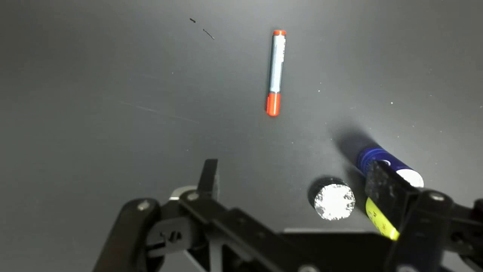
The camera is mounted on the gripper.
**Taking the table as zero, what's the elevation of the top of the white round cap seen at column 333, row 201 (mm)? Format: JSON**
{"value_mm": 24}

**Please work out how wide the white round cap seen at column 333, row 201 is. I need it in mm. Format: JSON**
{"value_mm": 70}

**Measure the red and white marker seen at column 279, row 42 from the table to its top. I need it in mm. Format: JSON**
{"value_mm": 16}

